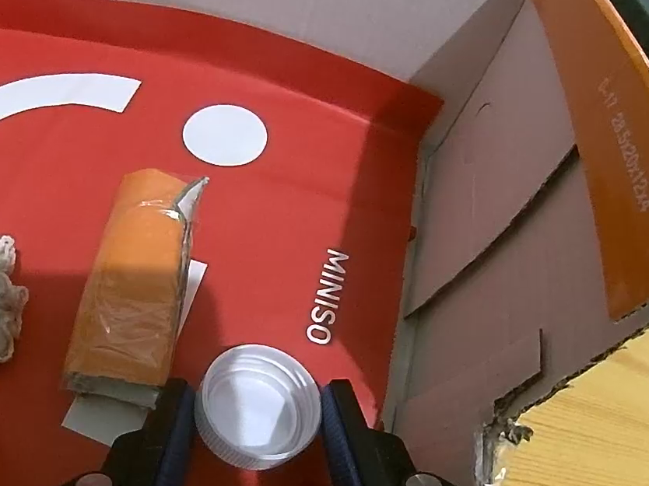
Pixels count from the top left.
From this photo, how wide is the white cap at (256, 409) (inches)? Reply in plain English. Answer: The estimated width of the white cap at (256, 409) is 1.2 inches.
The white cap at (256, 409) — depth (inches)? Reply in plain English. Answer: Along the camera's viewing axis, the white cap at (256, 409) is 4.6 inches out.
